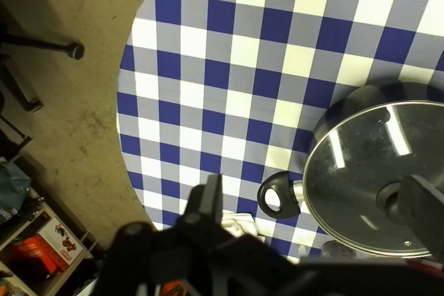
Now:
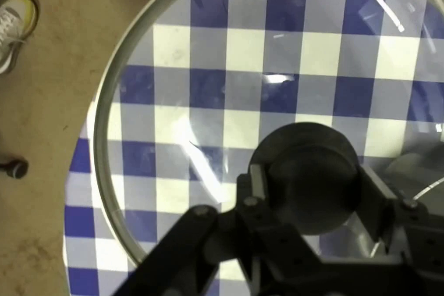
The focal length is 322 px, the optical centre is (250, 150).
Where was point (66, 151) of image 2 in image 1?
[115, 38]
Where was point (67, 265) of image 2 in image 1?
[119, 133]
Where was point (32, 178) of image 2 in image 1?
[88, 61]
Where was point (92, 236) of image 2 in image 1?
[136, 115]
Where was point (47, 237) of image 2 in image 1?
[101, 111]
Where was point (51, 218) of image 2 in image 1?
[104, 96]
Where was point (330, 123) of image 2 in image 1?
[309, 54]
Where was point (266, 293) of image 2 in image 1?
on the gripper
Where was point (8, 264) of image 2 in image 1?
[73, 129]
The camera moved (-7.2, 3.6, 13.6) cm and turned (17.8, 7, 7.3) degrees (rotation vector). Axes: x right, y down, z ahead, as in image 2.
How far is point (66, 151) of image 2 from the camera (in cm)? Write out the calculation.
In image 1: (115, 38)
Lens distortion: small
Corrected for the turn = (115, 38) rotated by (-17.8, -7, -7.3) degrees = (67, 159)
Disparity in y = 159 - 151 = 8 px, too small to triangulate
Depth by eye ≈ 122.0 cm
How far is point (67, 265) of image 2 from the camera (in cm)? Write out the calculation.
In image 1: (119, 133)
Lens distortion: small
Corrected for the turn = (119, 133) rotated by (-17.8, -7, -7.3) degrees = (69, 259)
Disparity in y = 259 - 265 = -6 px, too small to triangulate
Depth by eye ≈ 43.8 cm
